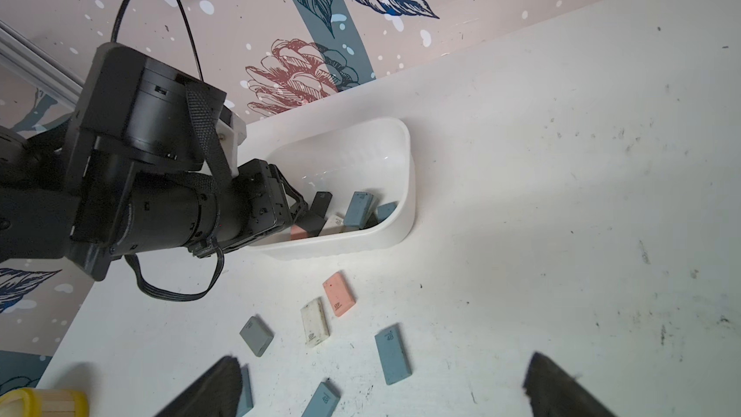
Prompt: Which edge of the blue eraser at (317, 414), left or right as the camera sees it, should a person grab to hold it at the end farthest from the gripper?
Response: left

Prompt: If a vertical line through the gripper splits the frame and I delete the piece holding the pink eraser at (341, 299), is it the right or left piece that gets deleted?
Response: left

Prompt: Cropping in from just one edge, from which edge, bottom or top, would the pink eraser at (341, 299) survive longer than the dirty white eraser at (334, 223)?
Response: top

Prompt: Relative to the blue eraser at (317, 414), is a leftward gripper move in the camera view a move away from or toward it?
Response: toward

